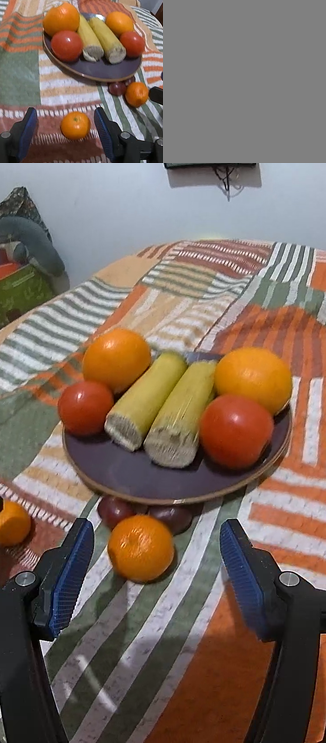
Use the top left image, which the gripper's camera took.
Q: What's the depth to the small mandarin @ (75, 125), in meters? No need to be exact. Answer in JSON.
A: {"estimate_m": 0.13}
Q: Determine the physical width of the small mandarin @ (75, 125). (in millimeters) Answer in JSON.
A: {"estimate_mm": 34}
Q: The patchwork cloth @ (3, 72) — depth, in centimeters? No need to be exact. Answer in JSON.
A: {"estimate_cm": 17}
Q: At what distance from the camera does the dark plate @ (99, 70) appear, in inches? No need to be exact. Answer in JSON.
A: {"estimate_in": 8}
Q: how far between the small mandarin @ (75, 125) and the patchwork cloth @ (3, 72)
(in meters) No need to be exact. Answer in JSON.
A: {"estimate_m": 0.12}
